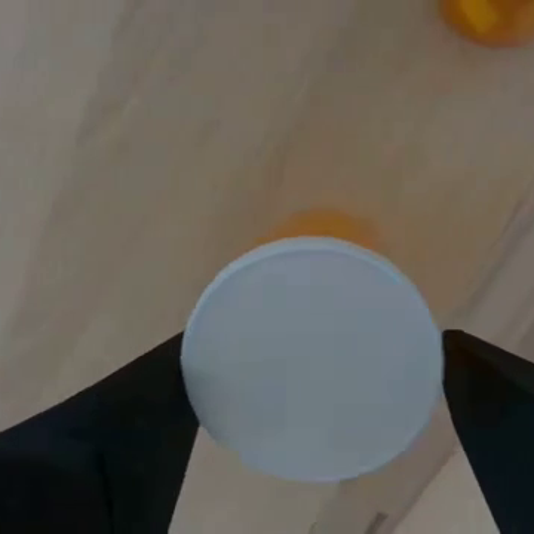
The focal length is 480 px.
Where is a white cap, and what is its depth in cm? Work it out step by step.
Location: (313, 356)
Edges: (213, 280), (412, 439)
Span in the image = sqrt((412 - 213)**2 + (439 - 280)**2) = 255 px
Real span ~ 4.5 cm
Depth = focal length * real span / span in the image = 480 * 4.5 / 255 = 8.5 cm
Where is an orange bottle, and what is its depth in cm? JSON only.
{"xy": [502, 22], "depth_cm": 11.7}
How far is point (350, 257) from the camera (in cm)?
7.9
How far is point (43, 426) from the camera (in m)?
0.062
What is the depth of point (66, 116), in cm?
13.6
